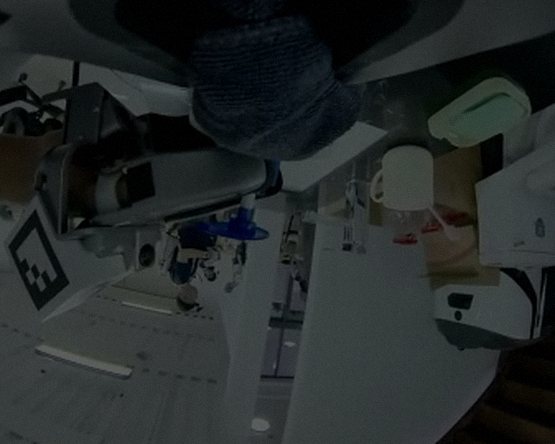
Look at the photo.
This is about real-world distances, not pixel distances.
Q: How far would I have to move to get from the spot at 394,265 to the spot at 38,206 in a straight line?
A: The direct distance between the spot at 394,265 and the spot at 38,206 works out to 148.4 cm.
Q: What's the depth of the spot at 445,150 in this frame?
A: The distance between the lens and the spot at 445,150 is 36.7 cm.
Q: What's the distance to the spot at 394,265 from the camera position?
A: In camera coordinates, the spot at 394,265 has a depth of 133.5 cm.
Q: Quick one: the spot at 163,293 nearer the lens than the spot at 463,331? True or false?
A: False
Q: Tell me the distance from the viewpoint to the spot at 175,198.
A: The camera sees the spot at 175,198 at a depth of 12.2 cm.
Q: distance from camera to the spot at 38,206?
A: The distance between the lens and the spot at 38,206 is 11.2 cm.
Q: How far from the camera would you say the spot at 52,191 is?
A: The spot at 52,191 lies at roughly 11.4 cm from the camera.
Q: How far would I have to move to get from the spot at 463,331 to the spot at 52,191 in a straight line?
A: The Euclidean distance from the spot at 463,331 to the spot at 52,191 measures 152.1 cm.
